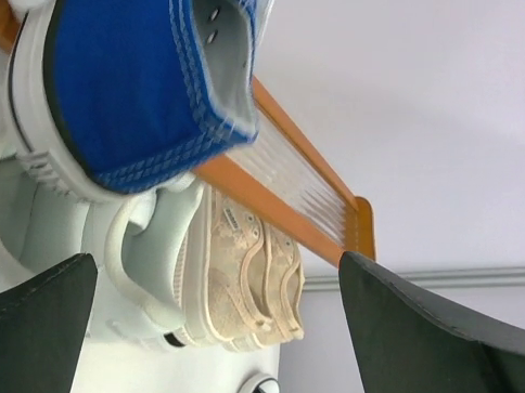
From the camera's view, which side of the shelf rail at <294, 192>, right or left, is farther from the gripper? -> right
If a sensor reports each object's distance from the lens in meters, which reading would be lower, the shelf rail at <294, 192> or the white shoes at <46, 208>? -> the white shoes
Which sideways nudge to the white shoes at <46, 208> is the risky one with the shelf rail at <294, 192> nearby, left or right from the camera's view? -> right
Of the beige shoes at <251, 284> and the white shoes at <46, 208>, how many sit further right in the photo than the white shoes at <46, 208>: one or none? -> one
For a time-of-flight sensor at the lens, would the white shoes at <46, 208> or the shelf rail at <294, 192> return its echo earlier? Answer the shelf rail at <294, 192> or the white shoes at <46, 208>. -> the white shoes
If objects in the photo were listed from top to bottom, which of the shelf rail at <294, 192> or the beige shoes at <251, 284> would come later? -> the beige shoes
